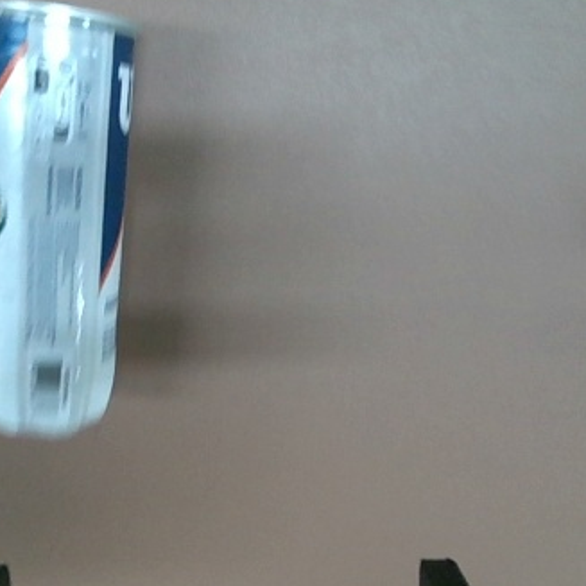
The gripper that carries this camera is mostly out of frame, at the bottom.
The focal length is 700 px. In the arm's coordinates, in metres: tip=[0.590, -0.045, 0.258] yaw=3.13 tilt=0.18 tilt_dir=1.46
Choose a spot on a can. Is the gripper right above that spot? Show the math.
Can: at (56, 61)
Where the gripper would land: (246, 299)
Offset right in the picture ≈ -0.081 m
Offset up in the picture ≈ 0.127 m
Picture right, in the arm's axes = (cos(yaw), sin(yaw)) = (cos(3.13), sin(3.13)) = (-1.000, 0.012)
Picture up, in the arm's axes = (-sin(yaw), cos(yaw)) = (-0.012, -1.000)
Move = offset right × picture right + offset up × picture up = -0.081 × (-1.000, 0.012) + 0.127 × (-0.012, -1.000) = (0.079, -0.128) m
Target = tip + move = (0.590, -0.045) + (0.079, -0.128) = (0.669, -0.173) m
Distance to move = √(0.079² + (-0.128)²) = 0.150 m
Lined up (within 0.02 m)? 0.150 ≥ 0.02, so no
